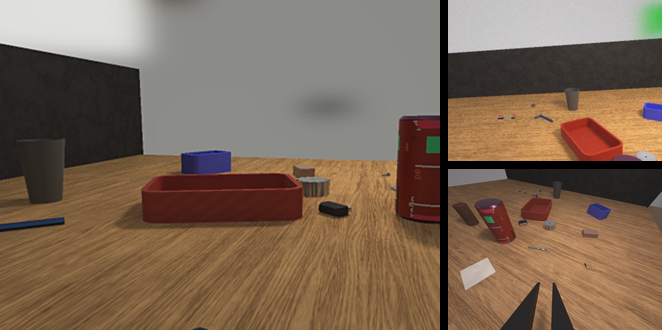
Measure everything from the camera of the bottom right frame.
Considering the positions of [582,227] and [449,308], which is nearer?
[449,308]

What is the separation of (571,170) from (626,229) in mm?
690

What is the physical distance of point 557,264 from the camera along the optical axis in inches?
9.38

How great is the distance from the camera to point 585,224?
396 millimetres

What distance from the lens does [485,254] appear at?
24.7 centimetres

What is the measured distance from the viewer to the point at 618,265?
0.247 meters

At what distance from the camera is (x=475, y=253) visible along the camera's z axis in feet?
0.819

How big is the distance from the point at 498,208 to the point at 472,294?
21.0 cm

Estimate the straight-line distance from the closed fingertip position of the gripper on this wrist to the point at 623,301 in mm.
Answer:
195

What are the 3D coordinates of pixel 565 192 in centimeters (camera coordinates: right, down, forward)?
(9.6, -53.9, 76.1)

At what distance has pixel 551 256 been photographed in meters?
0.257

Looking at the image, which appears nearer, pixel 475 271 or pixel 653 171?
pixel 475 271

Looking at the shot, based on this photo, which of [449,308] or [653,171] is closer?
[449,308]

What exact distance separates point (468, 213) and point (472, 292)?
308 millimetres

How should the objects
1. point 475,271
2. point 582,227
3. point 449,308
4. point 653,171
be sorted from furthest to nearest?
point 653,171
point 582,227
point 475,271
point 449,308

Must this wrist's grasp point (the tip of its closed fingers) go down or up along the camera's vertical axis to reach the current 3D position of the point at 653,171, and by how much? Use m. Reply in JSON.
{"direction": "up", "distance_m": 0.533}

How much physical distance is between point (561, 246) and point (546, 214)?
0.643 ft

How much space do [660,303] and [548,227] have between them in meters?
0.375

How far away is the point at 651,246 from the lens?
0.311m

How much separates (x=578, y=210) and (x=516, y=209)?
1.206 ft

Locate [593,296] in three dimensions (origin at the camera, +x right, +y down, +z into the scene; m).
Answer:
(0.088, 0.109, 0.187)

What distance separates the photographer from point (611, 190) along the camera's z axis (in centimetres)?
64.8

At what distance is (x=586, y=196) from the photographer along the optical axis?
0.711m

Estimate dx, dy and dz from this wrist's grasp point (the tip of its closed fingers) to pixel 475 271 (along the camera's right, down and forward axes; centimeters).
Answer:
(-19.6, 0.9, 9.5)

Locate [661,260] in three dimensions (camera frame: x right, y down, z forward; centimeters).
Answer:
(35.6, 3.5, 27.0)

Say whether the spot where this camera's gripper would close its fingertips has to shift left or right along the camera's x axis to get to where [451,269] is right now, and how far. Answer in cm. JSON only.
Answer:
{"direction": "left", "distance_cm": 26.1}

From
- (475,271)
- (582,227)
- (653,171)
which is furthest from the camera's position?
(653,171)
